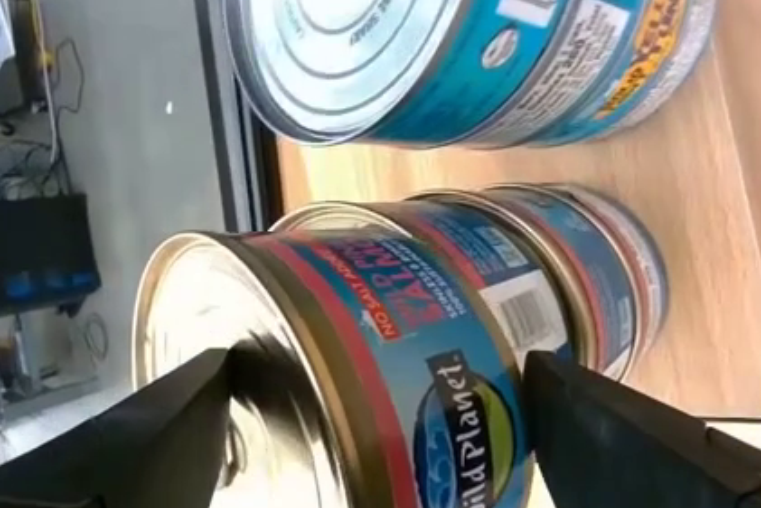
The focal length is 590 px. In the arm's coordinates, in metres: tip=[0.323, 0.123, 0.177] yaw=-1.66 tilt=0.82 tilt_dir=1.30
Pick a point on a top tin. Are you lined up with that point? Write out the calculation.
Top tin: at (362, 395)
Where the gripper would land, going straight down: (384, 374)
Gap right in the image ~ 0.012 m, ignoring height (the point only appears left of the landing spot because of the viewpoint)
Gap up in the image ~ 0.005 m, ignoring height (the point only appears below the landing spot because of the viewpoint)
Image right, in the arm's axes = (cos(yaw), sin(yaw)) = (cos(-1.66), sin(-1.66)) = (-0.089, -0.996)
Image up, in the arm's axes = (-sin(yaw), cos(yaw)) = (0.996, -0.089)
Move = gap right * image right + gap up * image up = 0.012 * (-0.089, -0.996) + 0.005 * (0.996, -0.089) = (0.004, -0.012) m
New position = tip + move = (0.323, 0.123) + (0.004, -0.012) = (0.327, 0.111) m
Distance to move = sqrt(0.004**2 + (-0.012)**2) = 0.013 m
Lined up (within 0.02 m)? 0.013 < 0.02, so yes
